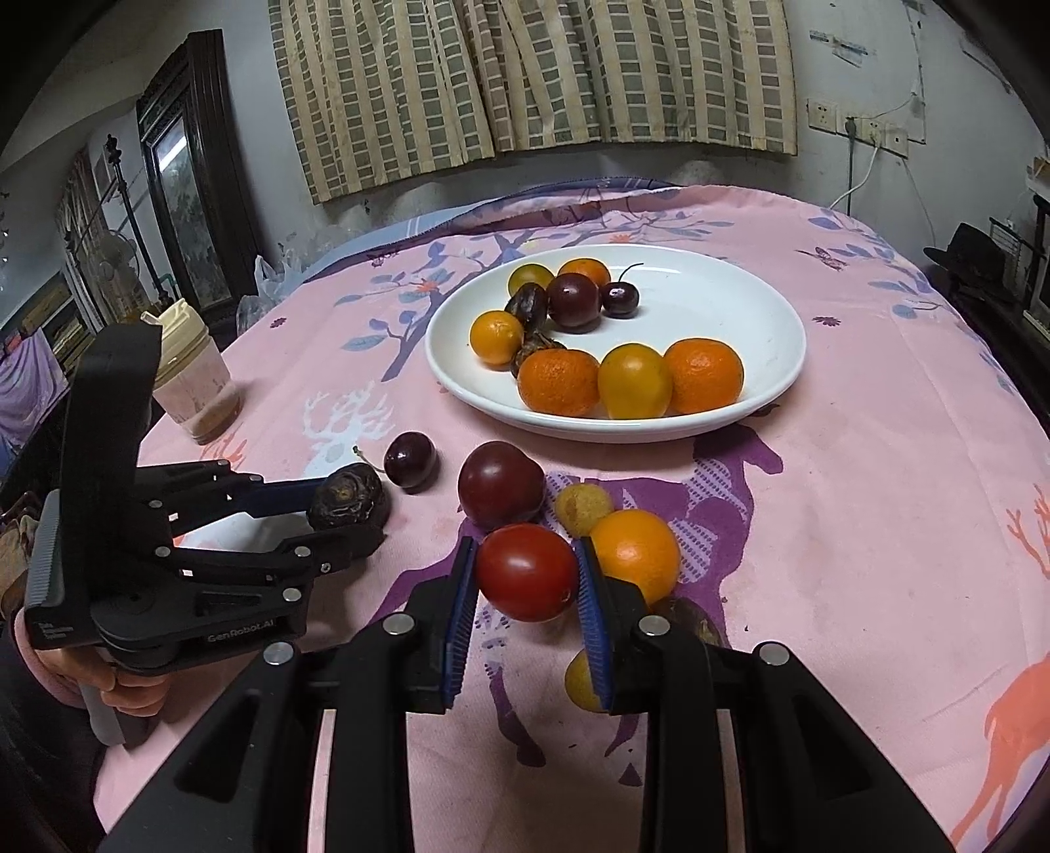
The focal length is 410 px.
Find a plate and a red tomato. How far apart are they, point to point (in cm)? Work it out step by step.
Plate: pixel (753, 314), depth: about 25.3 cm
Red tomato: pixel (527, 573), depth: about 10.4 cm
Offset in the image plane: about 21.2 cm
Depth offset = 25.3 - 10.4 = 14.9 cm
Total distance = sqrt(offset in the image plane^2 + depth offset^2) = sqrt(21.2^2 + 14.9^2) = 25.9 cm
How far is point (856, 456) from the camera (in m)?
0.165
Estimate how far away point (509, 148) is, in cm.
79.0
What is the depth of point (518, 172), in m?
0.938
